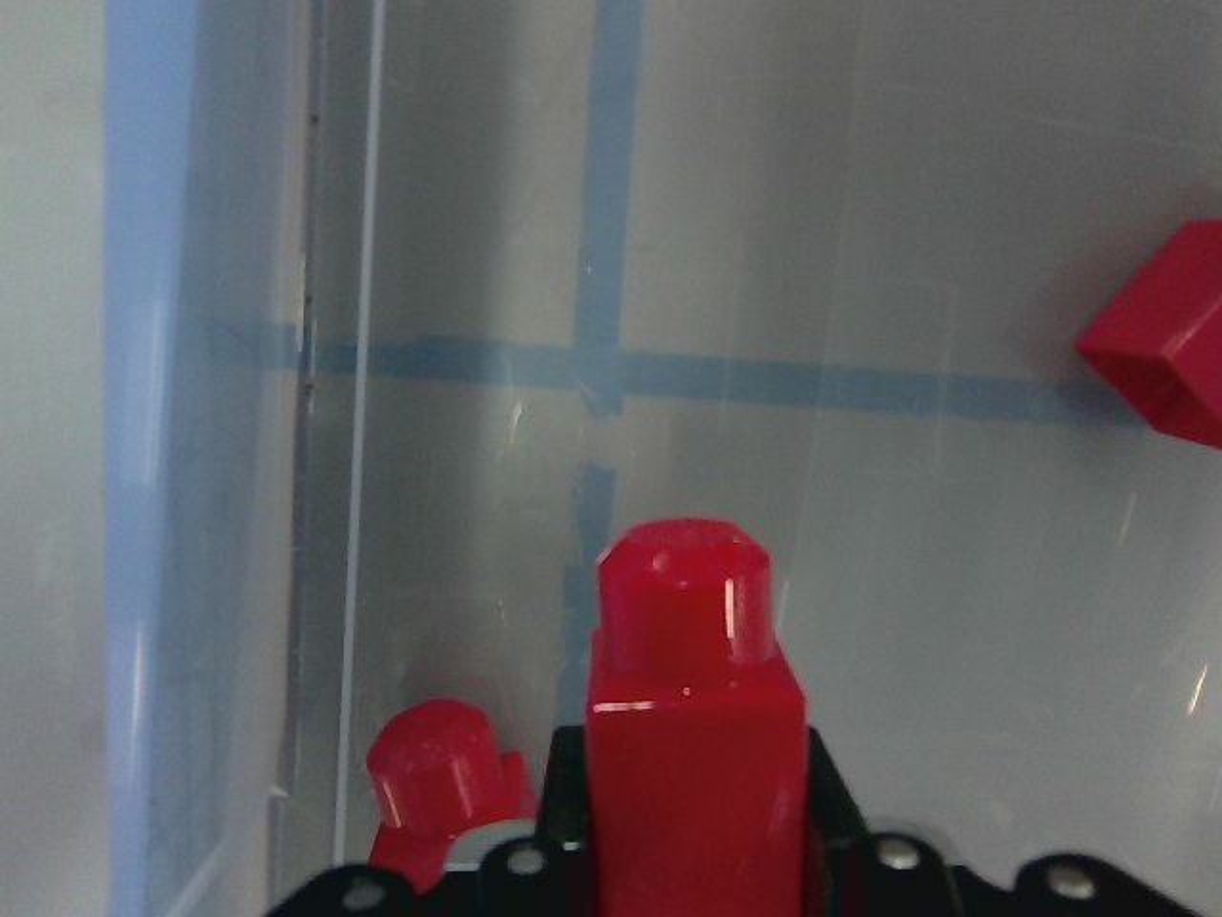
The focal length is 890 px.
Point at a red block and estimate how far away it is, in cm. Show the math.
Location: (697, 705)
Endpoints: (587, 718), (804, 718)
Size in pixels = 804 - 587 = 217 px
Actual size: about 3.1 cm
Depth = focal length * actual size / size in pixels = 890 * 3.1 / 217 = 12.7 cm
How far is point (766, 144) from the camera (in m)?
0.19
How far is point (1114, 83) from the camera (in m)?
0.19
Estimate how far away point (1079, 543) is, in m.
0.21
